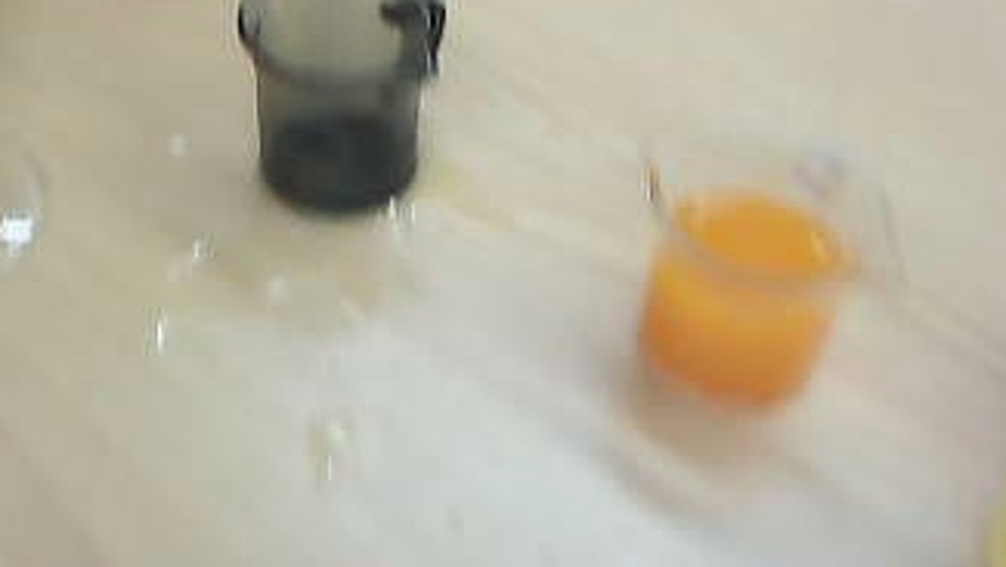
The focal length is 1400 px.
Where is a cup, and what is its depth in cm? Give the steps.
Location: (345, 32)
Edges: (254, 68), (418, 101)
Size in pixels = √((418 - 254)² + (101 - 68)²) = 167 px
Physical size ≈ 5.0 cm
Depth = focal length · physical size / size in pixels = 1400 · 5.0 / 167 = 41.9 cm
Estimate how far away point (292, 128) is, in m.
0.417
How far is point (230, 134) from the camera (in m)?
0.467
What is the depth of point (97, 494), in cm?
37.0
